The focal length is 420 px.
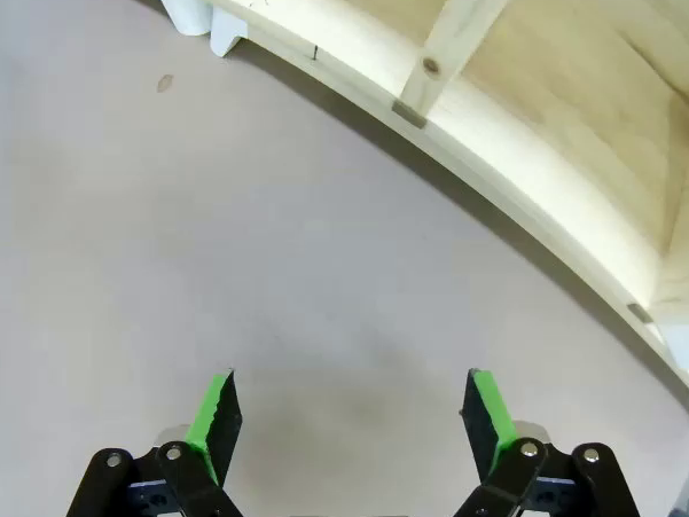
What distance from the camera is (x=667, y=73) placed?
0.760ft

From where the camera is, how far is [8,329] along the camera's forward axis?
22.1 cm

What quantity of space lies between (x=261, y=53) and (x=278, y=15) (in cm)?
7.3

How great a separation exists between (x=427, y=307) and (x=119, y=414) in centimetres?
21.0

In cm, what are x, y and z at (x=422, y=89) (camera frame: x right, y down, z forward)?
(3.9, -8.4, 19.3)

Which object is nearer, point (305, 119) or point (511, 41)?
point (511, 41)

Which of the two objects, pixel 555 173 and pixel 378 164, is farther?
pixel 378 164

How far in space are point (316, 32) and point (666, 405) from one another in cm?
40.4

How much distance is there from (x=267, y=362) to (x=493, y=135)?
0.611ft

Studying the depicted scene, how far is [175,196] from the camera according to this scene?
255mm

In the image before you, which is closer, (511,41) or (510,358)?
(511,41)

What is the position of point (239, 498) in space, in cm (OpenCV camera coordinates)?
(-6.6, 15.0, 22.6)

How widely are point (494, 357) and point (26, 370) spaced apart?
12.68 inches

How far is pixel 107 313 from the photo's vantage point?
0.772ft

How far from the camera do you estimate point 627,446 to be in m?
0.264

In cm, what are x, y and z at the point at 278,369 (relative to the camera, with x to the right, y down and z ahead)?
(-4.0, 6.7, 24.4)

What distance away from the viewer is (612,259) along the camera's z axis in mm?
211

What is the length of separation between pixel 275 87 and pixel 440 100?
12.5cm

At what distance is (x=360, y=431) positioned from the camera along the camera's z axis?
24.4cm

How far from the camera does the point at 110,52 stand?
26.6cm

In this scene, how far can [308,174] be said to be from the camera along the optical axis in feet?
0.881
